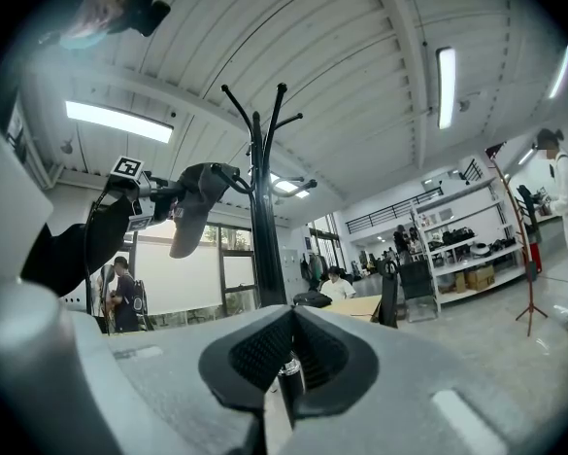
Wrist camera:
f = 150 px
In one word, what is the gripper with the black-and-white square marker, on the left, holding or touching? Cap
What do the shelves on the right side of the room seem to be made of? They seem to be made of light-coloured metal.
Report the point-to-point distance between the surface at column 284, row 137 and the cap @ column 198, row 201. 183 centimeters
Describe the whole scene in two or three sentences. A wide, fisheye view shows a bright indoor workspace with a high white ceiling, strip lights and large windows. A black coat rack rises in the middle, with a dark cap near its hooks, and open shelves holding assorted items stand to the right. Several people are around the room.
